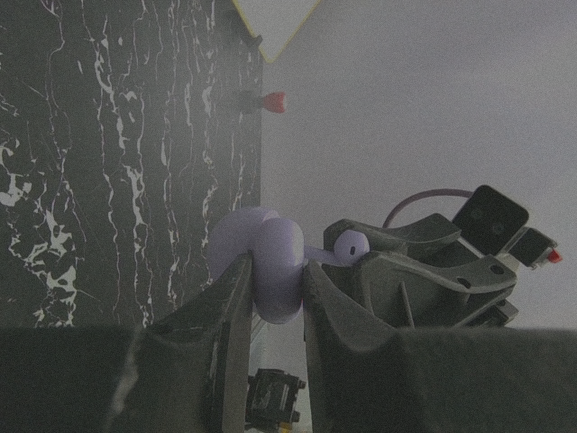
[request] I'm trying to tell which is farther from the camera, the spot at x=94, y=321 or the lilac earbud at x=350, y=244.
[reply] The spot at x=94, y=321 is the farther one.
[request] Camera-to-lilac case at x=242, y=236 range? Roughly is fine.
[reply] About 15 cm from the camera.
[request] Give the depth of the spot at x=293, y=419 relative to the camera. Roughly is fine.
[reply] Around 51 cm.
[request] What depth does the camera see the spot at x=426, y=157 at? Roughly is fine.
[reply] The camera is 69 cm from the spot at x=426, y=157.
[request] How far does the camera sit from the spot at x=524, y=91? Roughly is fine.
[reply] The depth is 62 cm.
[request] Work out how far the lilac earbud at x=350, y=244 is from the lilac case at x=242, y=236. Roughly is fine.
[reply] approx 5 cm
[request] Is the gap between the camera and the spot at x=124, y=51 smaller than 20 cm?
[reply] No
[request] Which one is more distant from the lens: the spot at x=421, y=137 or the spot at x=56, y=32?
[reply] The spot at x=421, y=137 is the more distant one.
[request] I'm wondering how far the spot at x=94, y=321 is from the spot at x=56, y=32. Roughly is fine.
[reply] About 24 cm, straight-line.
